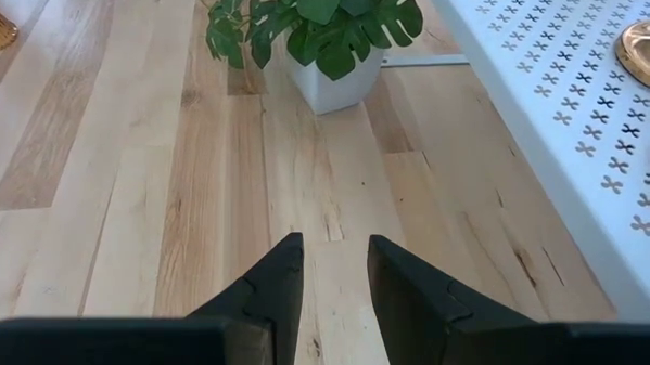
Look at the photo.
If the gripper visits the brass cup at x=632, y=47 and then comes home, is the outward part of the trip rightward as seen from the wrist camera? yes
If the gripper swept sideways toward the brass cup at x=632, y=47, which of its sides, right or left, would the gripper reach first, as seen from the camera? left
